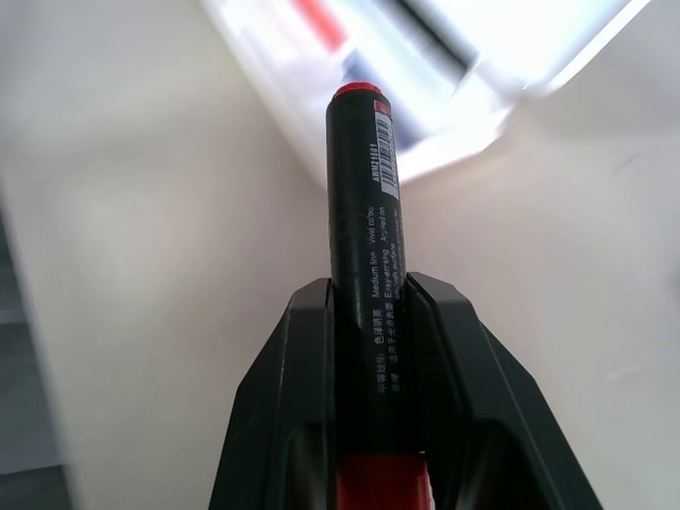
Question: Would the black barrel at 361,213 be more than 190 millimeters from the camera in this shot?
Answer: No.

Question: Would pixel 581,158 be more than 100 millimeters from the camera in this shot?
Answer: Yes.

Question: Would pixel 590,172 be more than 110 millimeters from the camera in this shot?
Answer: Yes.

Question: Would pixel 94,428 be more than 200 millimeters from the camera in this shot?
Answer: No.

